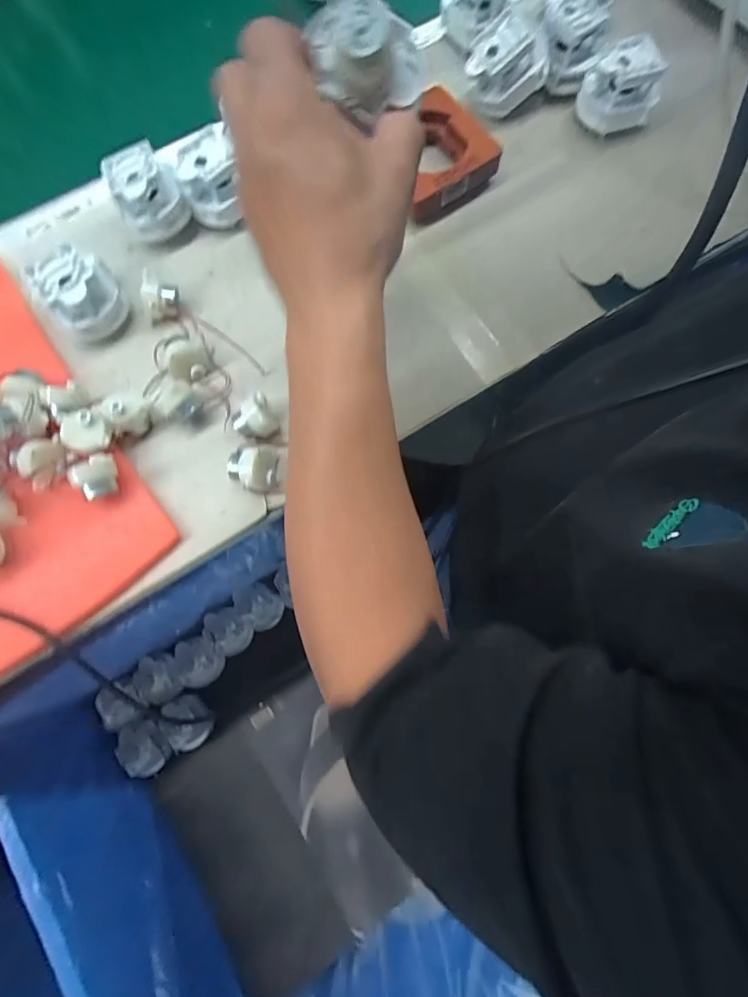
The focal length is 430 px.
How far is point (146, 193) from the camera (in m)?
0.346
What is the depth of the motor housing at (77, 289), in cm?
35.5
